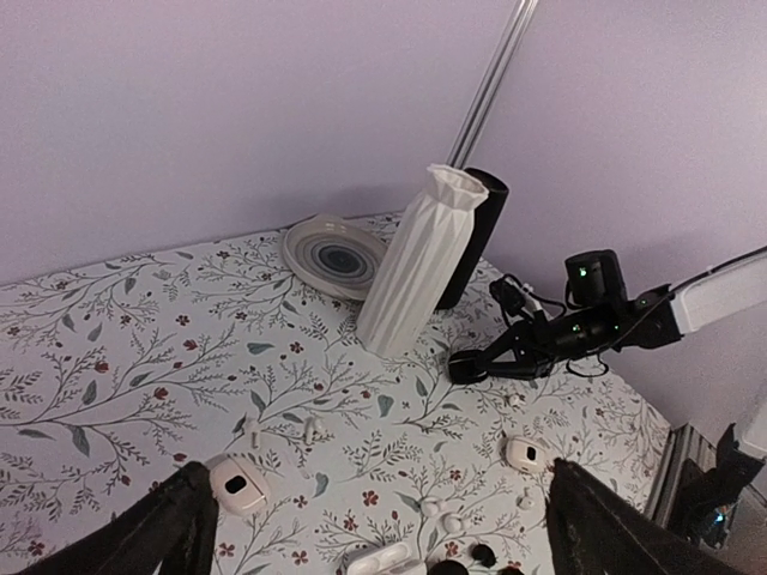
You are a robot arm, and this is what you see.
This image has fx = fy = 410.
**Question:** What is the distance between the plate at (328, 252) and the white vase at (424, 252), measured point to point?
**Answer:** Around 25.2 cm.

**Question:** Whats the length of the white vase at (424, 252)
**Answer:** Around 24.1 cm.

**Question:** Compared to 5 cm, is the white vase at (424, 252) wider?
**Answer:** Yes.

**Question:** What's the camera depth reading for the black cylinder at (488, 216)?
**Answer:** Around 54.4 cm.

